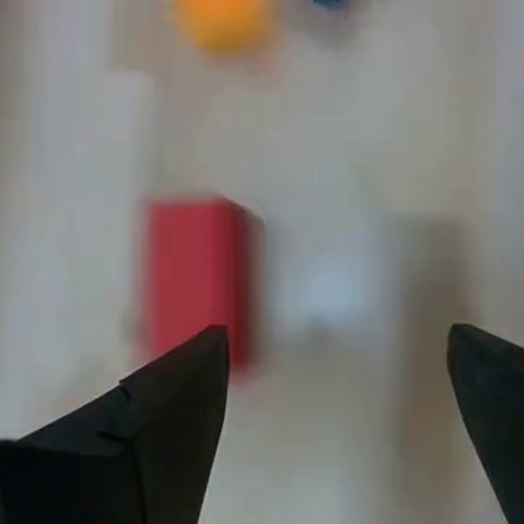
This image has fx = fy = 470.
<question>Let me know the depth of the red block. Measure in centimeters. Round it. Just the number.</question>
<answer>15</answer>
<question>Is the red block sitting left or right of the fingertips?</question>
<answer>left</answer>
